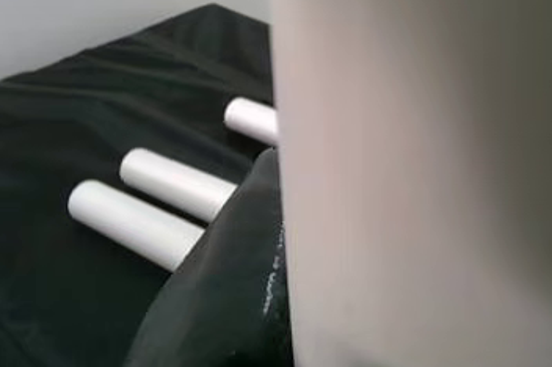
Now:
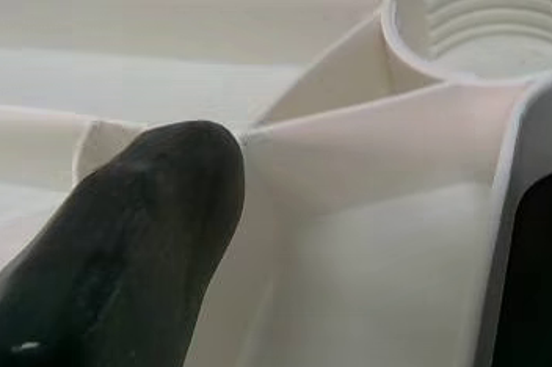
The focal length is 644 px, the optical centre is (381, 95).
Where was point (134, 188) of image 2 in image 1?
on the gripper
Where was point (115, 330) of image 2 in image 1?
on the gripper
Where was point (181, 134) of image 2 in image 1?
on the gripper
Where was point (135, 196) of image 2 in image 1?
on the gripper
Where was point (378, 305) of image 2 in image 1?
out of view
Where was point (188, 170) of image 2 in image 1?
on the gripper
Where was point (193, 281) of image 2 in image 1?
on the gripper
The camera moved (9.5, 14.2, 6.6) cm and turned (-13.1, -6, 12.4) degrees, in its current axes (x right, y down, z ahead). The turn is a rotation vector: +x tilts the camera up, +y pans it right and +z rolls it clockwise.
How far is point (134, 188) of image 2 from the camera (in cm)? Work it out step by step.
Same point in image 1: it moves with the camera, so can't triangulate
Estimated depth ≈ 7.0 cm
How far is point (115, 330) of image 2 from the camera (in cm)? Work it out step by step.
Same point in image 1: it moves with the camera, so can't triangulate
Estimated depth ≈ 6.1 cm
